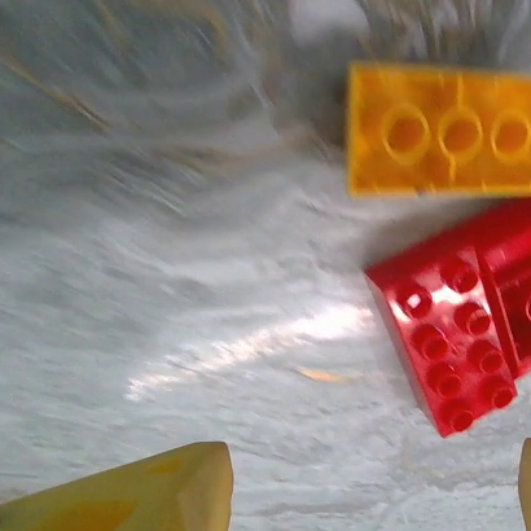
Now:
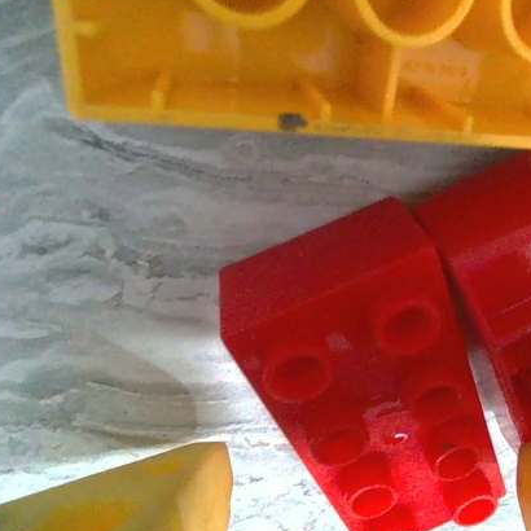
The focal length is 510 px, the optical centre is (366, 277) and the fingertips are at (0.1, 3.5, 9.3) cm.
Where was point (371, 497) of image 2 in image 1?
[452, 389]
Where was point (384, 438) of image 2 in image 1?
[455, 346]
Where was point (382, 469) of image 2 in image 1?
[457, 370]
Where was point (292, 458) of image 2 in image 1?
[395, 388]
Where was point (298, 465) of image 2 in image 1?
[398, 394]
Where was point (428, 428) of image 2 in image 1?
[476, 340]
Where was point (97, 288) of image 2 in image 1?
[307, 283]
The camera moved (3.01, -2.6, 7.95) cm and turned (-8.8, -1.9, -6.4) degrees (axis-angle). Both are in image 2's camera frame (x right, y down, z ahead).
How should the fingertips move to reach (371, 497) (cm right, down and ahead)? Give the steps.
Same point in image 1: (452, 389)
Lens distortion: small
Without the rotation = (452, 389) rotated by (8.8, 1.9, 6.4) degrees = (459, 319)
Disparity in y = 319 − 497 = -178 px
Pixels from centre = 319 − 277 = 42 px
Depth = (focal length × move down − pixels from centre × move ahead) ÷ disparity = (510 × (-2.6) − 42 × 7.95) ÷ (-178) = (-1326 − 333.9) ÷ (-178) = -1659.9 ÷ (-178) = 9.3 cm
Right of the camera = (x − centre x) × depth ÷ focal length = (371 − 366) × 9.3 ÷ 510 = 0.1 cm
Down from the camera = (y − centre y) × depth ÷ focal length = (497 − 277) × 9.3 ÷ 510 = 4.0 cm
Offset = (right, down, depth) − fingertips = (0.1, 4.0, 9.3) − (0.1, 3.5, 9.3) = (0.0, 0.5, 0.0) cm
Between the fingers? yes
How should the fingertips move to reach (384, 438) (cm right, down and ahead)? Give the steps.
Same point in image 1: (455, 346)
Lens distortion: small
Without the rotation = (455, 346) rotated by (8.8, 1.9, 6.4) degrees = (468, 278)
Disparity in y = 278 − 438 = -160 px
Pixels from centre = 278 − 277 = 1 px
Depth = (focal length × move down − pixels from centre × move ahead) ÷ disparity = (510 × (-2.6) − 1 × 7.95) ÷ (-160) = (-1326 − 7.95) ÷ (-160) = -1333.95 ÷ (-160) = 8.3 cm
Right of the camera = (x − centre x) × depth ÷ focal length = (384 − 366) × 8.3 ÷ 510 = 0.3 cm
Down from the camera = (y − centre y) × depth ÷ focal length = (438 − 277) × 8.3 ÷ 510 = 2.6 cm
Offset = (right, down, depth) − fingertips = (0.3, 2.6, 8.3) − (0.1, 3.5, 9.3) = (0.2, -0.9, -1.0) cm
Between the fingers? maybe
